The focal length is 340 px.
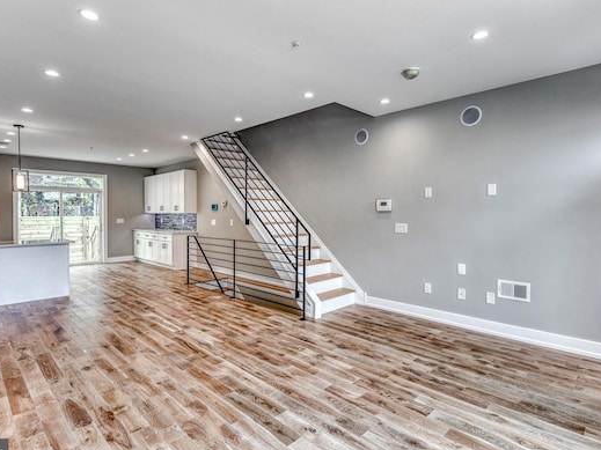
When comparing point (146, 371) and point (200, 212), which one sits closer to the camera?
point (146, 371)

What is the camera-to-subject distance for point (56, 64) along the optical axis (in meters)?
3.02

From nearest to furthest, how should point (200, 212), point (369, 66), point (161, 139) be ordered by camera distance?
point (369, 66), point (161, 139), point (200, 212)

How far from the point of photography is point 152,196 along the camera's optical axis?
30.7 ft

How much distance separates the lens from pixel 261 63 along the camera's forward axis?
10.0ft

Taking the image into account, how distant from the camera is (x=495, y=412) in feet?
7.68

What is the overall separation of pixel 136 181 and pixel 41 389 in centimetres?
790

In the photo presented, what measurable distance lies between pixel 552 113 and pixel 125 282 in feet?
23.1

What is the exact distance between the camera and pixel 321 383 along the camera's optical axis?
8.89ft

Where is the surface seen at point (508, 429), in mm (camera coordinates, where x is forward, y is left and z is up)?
(2161, -1320, -1296)

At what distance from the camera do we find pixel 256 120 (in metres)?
4.95

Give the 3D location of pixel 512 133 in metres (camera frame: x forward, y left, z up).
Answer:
(3.61, -2.28, 0.99)

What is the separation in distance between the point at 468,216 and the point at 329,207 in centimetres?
209

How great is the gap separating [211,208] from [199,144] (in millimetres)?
2163

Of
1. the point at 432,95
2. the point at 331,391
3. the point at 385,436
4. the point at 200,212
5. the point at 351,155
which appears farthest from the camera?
the point at 200,212

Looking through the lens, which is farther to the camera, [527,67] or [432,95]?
[432,95]

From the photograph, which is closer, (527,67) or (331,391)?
(331,391)

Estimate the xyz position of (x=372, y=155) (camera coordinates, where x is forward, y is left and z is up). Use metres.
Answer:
(4.79, -1.03, 1.00)

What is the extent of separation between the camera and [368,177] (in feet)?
15.9

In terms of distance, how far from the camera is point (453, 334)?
3804mm

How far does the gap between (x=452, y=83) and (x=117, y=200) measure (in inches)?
345

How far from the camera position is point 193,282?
647cm

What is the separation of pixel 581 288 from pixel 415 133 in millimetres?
2442
